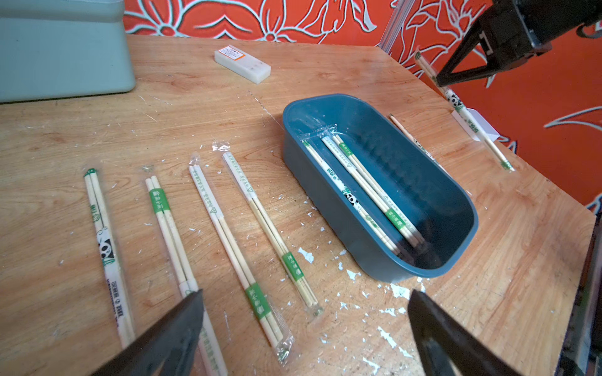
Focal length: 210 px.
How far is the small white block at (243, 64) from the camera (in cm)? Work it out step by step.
Actual size ~ 10.4 cm
Opposite edges: (217, 50), (267, 77)
Size in pixels = sqrt((267 - 217)**2 + (77 - 50)**2) = 57 px
Distance from the camera = focal length * actual size / size in pixels = 210 * 10.4 / 57 = 38.3 cm
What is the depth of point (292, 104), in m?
0.274
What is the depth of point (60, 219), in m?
0.186
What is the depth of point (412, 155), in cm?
30.3
